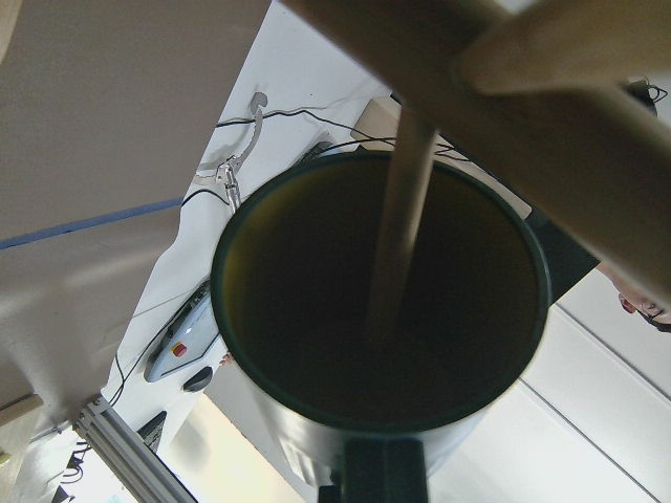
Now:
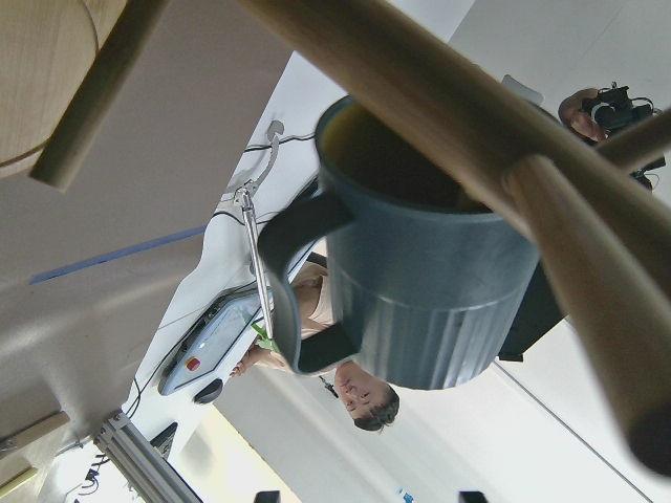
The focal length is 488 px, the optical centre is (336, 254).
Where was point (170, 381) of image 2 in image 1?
[156, 368]
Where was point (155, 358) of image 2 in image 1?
[139, 343]
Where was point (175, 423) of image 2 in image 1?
[164, 412]
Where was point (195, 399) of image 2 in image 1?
[184, 387]
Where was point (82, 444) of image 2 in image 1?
[60, 430]
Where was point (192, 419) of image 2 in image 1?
[182, 408]
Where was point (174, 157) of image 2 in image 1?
[142, 117]
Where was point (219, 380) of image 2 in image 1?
[209, 368]
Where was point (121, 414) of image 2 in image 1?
[100, 399]
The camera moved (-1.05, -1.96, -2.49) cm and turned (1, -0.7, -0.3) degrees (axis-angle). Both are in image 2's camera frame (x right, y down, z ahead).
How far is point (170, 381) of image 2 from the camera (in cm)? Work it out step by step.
In image 1: (156, 368)
Lens distortion: small
Corrected for the turn = (156, 368) rotated by (-1, 0.7, 0.3) degrees = (161, 376)
Disparity in x = 161 - 170 = -9 px, too small to triangulate
Depth by eye: about 107.7 cm
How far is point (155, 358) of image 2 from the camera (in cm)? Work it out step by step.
In image 1: (139, 343)
Lens distortion: small
Corrected for the turn = (139, 343) rotated by (-1, 0.7, 0.3) degrees = (145, 350)
Disparity in x = 145 - 155 = -10 px
Pixels from centre = 145 - 336 = -191 px
Depth = (focal length * move right - pixels from centre * move ahead) / disparity = (488 * (-1.05) - (-191) * (-2.49)) / (-10) = (-512.4 - 475.59) / (-10) = -987.99 / (-10) = 98.8 cm
